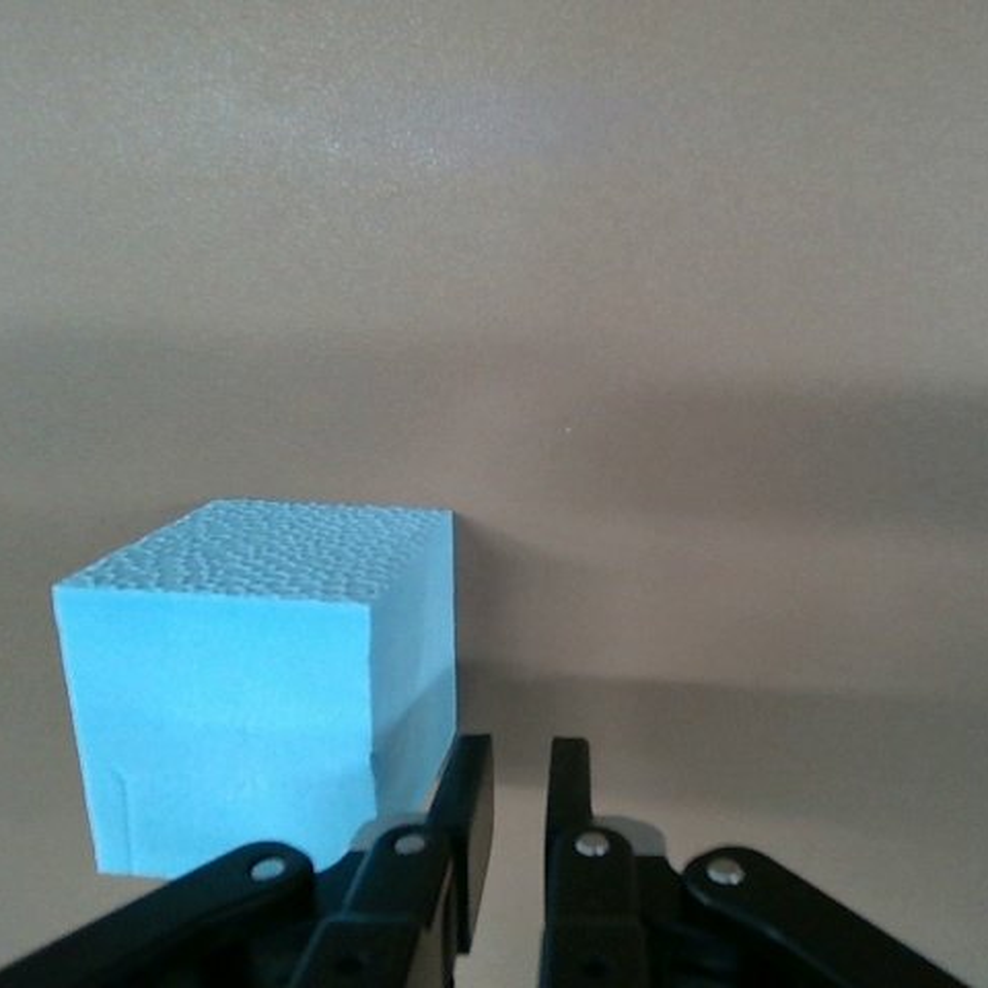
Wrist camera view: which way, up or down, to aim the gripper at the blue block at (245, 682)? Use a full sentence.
To be aimed dead at the blue block at (245, 682), I should move in my camera view up.
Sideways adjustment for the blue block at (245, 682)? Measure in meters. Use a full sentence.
To line the gripper up with the blue block at (245, 682), it needs to move 0.048 m left.
